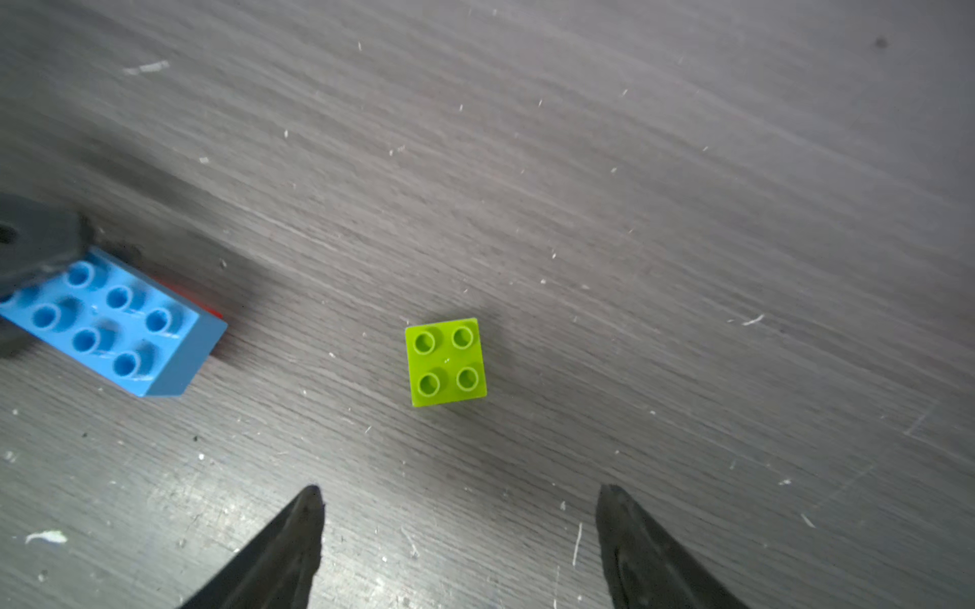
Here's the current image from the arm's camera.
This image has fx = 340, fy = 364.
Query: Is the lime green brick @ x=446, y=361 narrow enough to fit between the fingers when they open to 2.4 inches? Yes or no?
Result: Yes
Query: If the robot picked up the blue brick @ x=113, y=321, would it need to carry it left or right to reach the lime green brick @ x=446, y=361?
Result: Right
